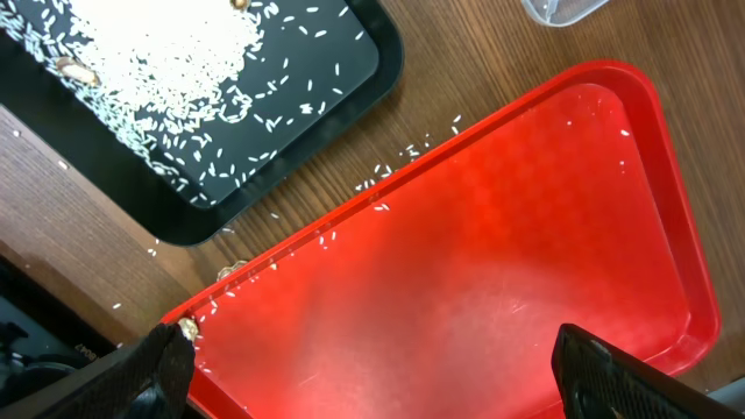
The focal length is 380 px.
Q: Would the hand remain short of the red serving tray at [533, 236] following a 300 millimetres forward move along its axis? Answer yes or no.
A: No
Q: After a 70 millimetres push forward along its pointing axis, is the end effector still shy of the black tray at [35, 97]? Answer yes or no.
A: Yes
Q: State the up/down offset of the black tray at [35, 97] from the gripper's pointing line in the gripper frame. Use millimetres. Reply in plain English.
A: Offset is 36 millimetres up.
Q: Side offset from my fingertips to the red serving tray at [533, 236]? Use millimetres. Reply in plain English.
A: From here, 124 millimetres right.
Q: What's the horizontal offset of the black tray at [35, 97] from the tool tip in this view? Use millimetres. Reply in plain English.
A: 196 millimetres left, roughly.
